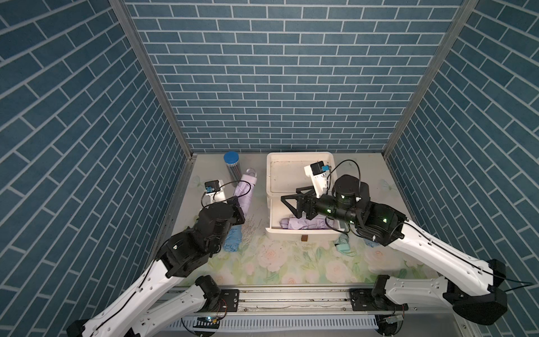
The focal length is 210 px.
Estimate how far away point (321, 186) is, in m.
0.55
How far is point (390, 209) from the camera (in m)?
0.47
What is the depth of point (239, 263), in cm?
84.0
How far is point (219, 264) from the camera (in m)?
0.84
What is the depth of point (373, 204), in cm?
50.5
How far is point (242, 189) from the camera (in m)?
0.69
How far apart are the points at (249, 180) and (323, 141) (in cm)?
66.2
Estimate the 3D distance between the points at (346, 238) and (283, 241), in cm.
27.2
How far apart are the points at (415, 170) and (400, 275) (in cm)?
49.8
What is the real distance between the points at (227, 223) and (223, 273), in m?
0.46
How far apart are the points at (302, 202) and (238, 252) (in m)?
0.49
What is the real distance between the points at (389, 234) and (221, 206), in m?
0.37
